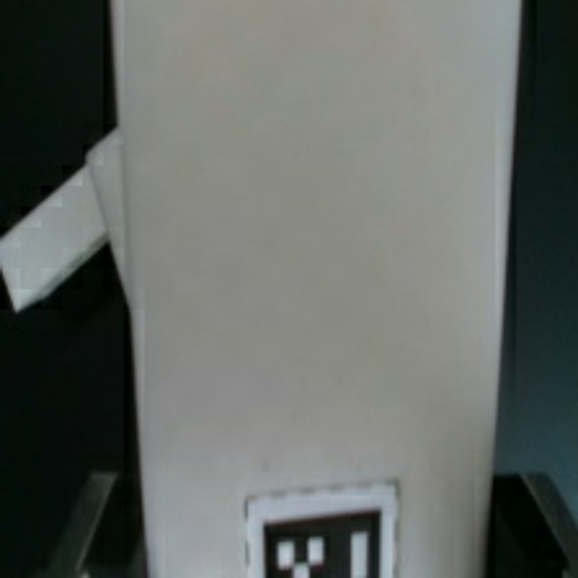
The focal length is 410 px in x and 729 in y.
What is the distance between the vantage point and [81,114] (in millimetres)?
225

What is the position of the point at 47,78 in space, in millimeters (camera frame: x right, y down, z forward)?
(-134, -63, 223)

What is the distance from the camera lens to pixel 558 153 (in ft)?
0.79

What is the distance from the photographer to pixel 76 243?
20.7cm

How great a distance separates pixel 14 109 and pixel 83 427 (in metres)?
0.11

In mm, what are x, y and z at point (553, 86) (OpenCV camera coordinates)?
(152, -65, 238)

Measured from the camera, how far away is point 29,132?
224 mm

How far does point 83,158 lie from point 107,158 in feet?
0.48

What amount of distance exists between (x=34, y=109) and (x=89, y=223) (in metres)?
0.06

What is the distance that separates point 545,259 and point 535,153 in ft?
0.12

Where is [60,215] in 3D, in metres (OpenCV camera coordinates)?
(-0.117, -0.019, 0.205)

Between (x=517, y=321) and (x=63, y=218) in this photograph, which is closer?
(x=63, y=218)

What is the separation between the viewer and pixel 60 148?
22.6 cm

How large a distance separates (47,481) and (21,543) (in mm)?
27

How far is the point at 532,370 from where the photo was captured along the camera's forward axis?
0.816 feet

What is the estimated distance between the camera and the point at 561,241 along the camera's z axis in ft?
0.80

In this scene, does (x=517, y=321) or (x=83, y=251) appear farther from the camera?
(x=517, y=321)

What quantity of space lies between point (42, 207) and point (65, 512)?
0.10 m

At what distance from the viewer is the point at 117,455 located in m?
0.24

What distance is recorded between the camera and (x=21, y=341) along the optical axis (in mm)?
232
